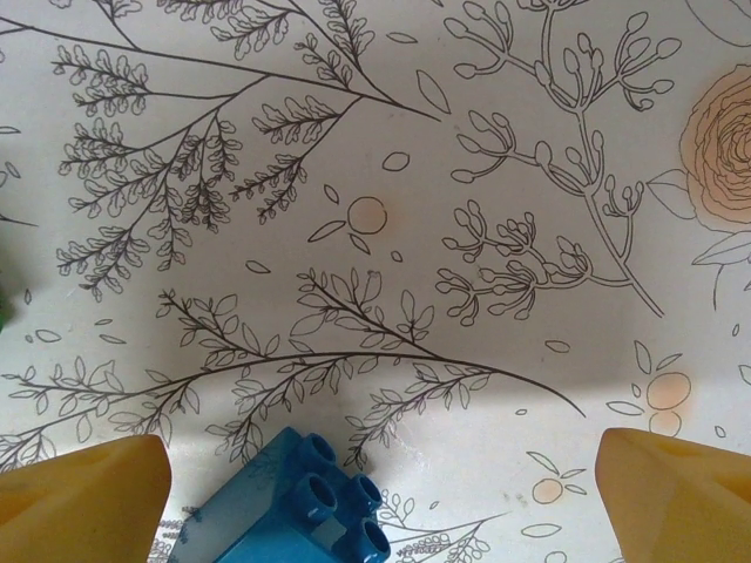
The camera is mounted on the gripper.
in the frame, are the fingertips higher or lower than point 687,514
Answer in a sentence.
The fingertips are higher in the frame.

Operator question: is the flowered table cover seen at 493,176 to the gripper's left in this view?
no

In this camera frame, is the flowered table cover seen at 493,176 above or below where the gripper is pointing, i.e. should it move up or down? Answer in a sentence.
In my own camera frame, to point at the flowered table cover seen at 493,176 I have to go up.

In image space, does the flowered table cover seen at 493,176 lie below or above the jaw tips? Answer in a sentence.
In the photo, the flowered table cover seen at 493,176 is above the jaw tips.

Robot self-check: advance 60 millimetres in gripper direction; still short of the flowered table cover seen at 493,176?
no

